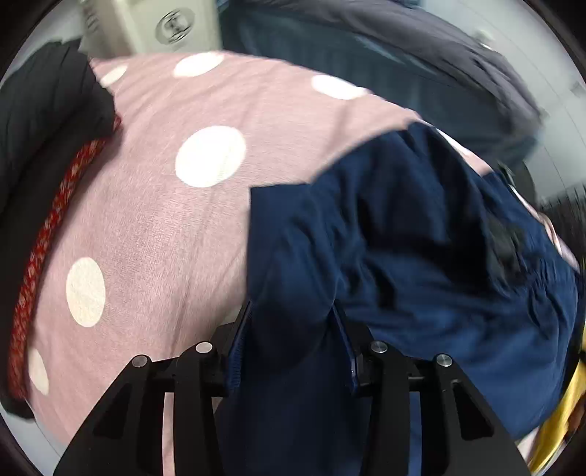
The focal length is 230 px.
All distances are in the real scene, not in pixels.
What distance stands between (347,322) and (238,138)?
190 millimetres

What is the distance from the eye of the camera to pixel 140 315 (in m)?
0.157

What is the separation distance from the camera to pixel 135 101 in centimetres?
20.8

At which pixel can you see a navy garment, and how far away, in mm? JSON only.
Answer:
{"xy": [421, 264], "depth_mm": 159}

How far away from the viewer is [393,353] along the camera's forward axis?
0.234ft

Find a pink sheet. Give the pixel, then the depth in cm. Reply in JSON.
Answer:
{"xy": [147, 227], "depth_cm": 17.2}

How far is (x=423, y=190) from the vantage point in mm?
152

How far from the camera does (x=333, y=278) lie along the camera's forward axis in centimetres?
13.5

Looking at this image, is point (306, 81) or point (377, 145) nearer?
point (377, 145)

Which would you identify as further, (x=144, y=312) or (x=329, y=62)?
(x=329, y=62)

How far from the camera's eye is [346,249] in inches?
5.94

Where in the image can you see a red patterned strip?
(40, 249)

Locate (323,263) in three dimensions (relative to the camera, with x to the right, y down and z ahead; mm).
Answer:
(19, 10, 138)

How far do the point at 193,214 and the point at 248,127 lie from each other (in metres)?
0.104

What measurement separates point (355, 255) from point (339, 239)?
0.016 metres

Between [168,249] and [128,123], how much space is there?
7.63 inches

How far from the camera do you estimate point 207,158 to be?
7.47 inches

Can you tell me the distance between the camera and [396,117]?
0.765 feet

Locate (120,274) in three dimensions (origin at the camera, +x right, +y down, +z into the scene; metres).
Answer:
(-0.160, 0.026, 0.163)

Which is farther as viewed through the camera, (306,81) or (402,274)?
(306,81)
